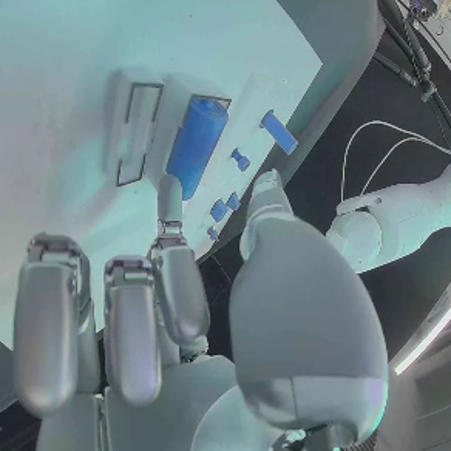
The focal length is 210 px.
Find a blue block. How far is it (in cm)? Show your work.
Location: (195, 145)
Edges: (177, 138), (213, 152)
Apparent span = √((213 − 177)² + (152 − 138)²) = 39 px
Physical span ≈ 2.4 cm
Depth = focal length × physical span ÷ apparent span = 210 × 2.4 ÷ 39 = 12.9 cm
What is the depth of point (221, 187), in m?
0.268
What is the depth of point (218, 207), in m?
0.285
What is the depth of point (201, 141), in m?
0.122
